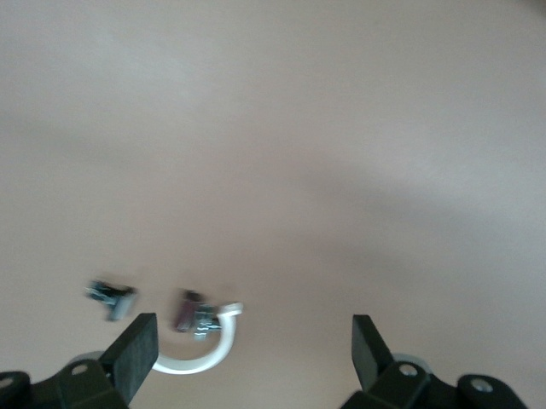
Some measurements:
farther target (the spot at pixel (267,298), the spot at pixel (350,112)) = The spot at pixel (267,298).
